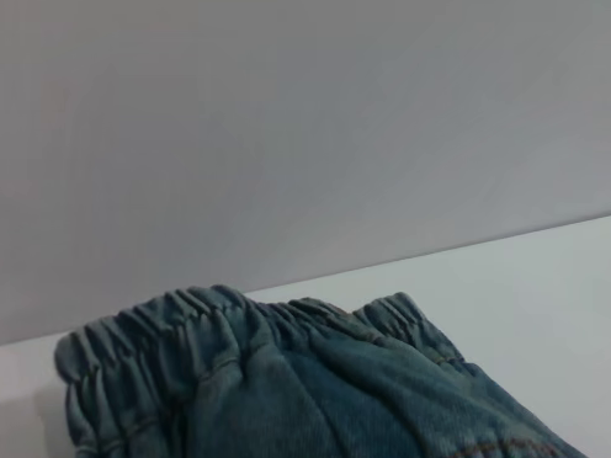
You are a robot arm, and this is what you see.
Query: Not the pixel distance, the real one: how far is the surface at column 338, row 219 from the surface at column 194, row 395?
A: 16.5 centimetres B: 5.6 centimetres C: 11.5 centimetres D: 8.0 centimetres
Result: A
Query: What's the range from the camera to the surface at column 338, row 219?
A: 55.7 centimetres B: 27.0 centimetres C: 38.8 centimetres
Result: C
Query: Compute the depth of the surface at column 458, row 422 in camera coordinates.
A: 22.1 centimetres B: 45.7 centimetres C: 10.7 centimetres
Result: A
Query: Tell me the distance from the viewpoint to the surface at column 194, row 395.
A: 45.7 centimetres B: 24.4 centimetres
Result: B
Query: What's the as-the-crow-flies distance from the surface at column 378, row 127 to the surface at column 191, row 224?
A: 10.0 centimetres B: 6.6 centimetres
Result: A
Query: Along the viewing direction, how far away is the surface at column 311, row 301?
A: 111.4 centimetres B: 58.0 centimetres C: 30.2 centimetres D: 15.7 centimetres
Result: C
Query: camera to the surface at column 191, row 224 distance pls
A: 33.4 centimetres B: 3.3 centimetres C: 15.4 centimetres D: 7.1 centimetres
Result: A
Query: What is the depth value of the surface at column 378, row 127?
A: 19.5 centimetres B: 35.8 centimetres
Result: B
